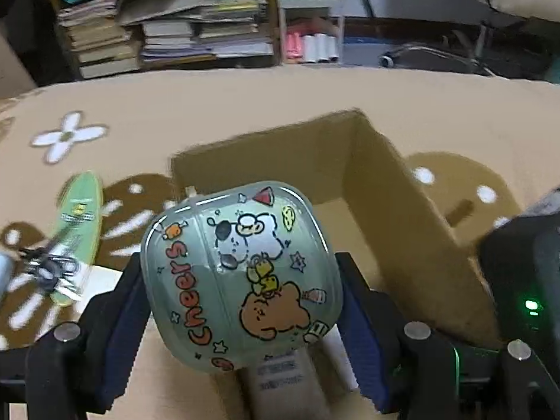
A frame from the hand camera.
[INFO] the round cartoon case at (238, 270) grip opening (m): 0.054
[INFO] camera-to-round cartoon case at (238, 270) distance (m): 0.098
